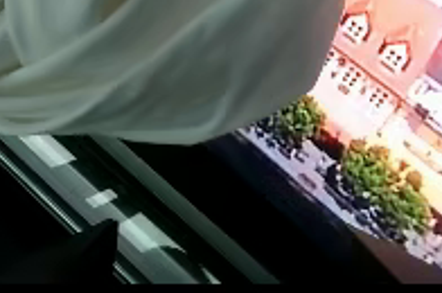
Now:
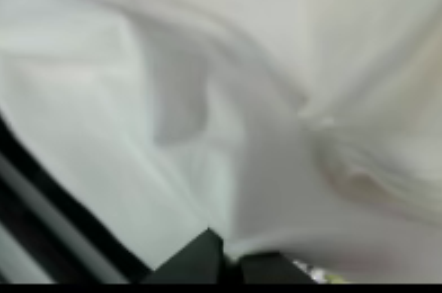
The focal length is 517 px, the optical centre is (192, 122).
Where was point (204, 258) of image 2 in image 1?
on the gripper
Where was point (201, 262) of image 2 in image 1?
on the gripper
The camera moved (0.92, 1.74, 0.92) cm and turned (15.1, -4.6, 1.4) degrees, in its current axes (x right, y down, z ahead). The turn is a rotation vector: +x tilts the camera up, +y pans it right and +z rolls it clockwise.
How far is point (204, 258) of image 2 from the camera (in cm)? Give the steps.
Same point in image 1: it moves with the camera, so can't triangulate
Depth by eye ≈ 15.2 cm
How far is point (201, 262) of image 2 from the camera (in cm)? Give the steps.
Same point in image 1: it moves with the camera, so can't triangulate
Depth by eye ≈ 14.8 cm
